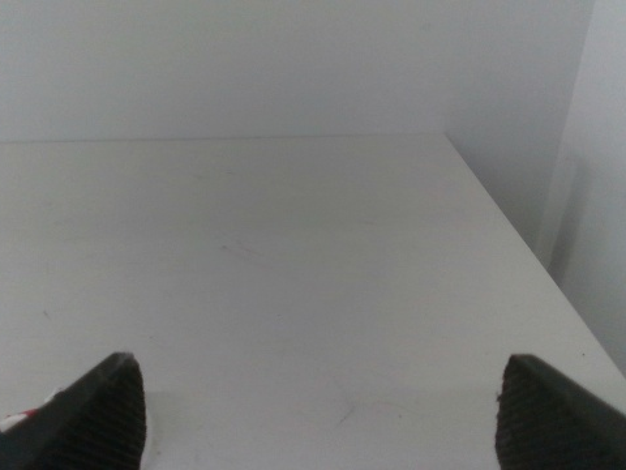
From the camera's viewpoint, the closer of the spot at (389, 132) and the spot at (393, 336) is the spot at (393, 336).
The picture puts the spot at (240, 217) at a depth of 49.1 centimetres.
Measured in 3D, the distance from the spot at (360, 432) to the spot at (389, 132) is 42.4 centimetres.
